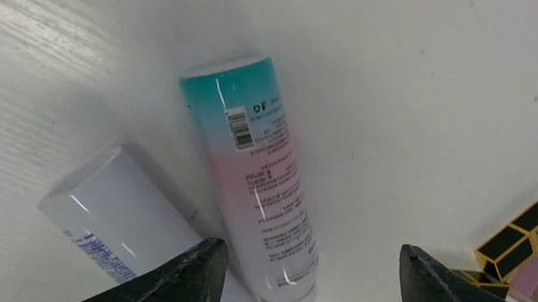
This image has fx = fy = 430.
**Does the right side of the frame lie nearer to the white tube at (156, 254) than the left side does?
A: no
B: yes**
A

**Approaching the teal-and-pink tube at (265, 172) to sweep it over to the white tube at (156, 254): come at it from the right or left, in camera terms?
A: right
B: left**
A

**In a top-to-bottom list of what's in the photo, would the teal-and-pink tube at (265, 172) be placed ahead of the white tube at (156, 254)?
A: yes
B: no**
A

